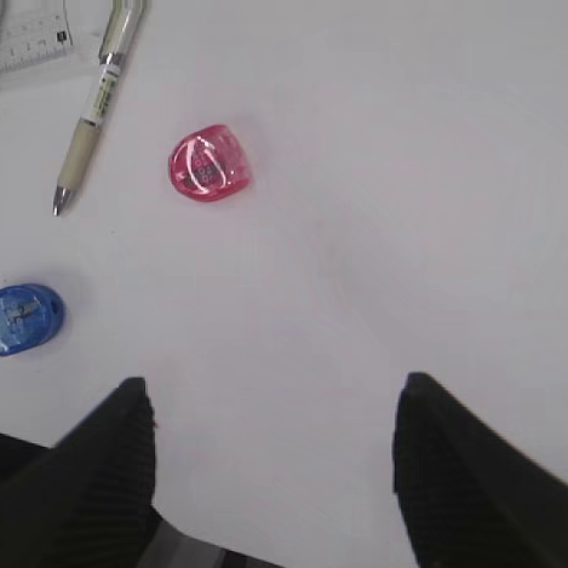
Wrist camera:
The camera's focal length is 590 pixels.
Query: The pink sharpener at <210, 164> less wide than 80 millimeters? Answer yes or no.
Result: Yes.
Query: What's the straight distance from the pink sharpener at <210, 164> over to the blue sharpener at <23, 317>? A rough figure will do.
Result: 132 millimeters.
